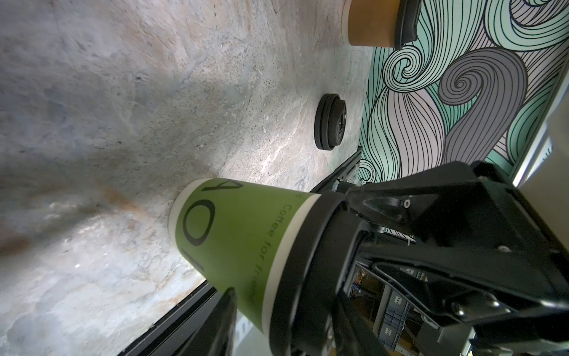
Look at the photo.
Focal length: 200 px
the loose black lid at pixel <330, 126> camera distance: 326 mm.
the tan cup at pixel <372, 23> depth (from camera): 308 mm.
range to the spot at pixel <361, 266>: 121 mm.
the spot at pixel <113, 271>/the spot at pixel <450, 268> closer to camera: The spot at pixel <450, 268>.
